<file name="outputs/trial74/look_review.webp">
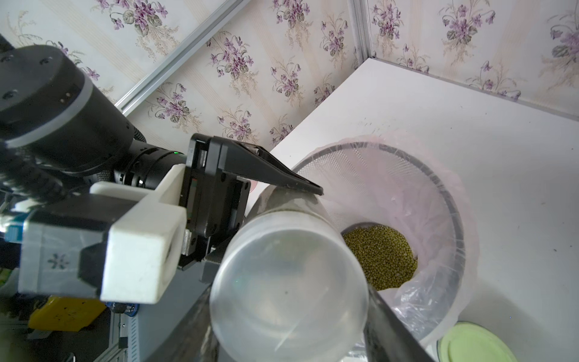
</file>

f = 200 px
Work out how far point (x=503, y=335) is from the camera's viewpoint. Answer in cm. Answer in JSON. {"answer_cm": 32.5}
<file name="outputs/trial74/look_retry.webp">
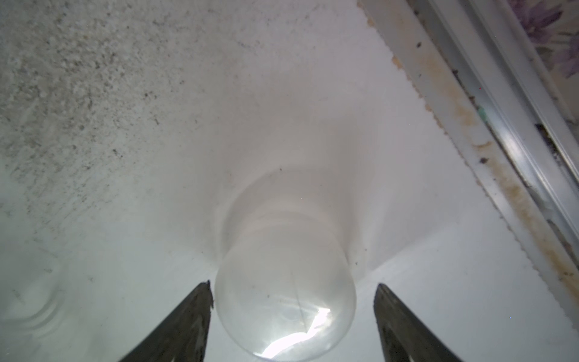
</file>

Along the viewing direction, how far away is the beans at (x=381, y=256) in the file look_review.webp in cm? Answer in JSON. {"answer_cm": 42.9}
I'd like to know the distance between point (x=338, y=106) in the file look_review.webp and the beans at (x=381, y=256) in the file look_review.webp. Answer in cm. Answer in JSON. {"answer_cm": 49.5}
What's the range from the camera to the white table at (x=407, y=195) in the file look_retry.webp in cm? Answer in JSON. {"answer_cm": 9.9}
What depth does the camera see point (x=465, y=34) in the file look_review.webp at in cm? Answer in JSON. {"answer_cm": 51.2}
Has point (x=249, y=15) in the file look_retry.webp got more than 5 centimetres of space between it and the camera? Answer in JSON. {"answer": true}
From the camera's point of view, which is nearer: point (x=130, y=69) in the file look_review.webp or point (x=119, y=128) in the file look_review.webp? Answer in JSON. {"answer": "point (x=119, y=128) in the file look_review.webp"}
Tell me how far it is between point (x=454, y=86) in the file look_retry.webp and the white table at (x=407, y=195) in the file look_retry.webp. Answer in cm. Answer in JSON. {"answer_cm": 5.9}
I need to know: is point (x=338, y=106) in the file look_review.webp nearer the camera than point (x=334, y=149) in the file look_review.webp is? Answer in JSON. {"answer": false}
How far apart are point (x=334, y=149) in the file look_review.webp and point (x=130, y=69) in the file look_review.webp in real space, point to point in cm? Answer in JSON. {"answer_cm": 52.1}
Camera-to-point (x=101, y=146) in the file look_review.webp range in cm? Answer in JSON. {"answer_cm": 14.4}
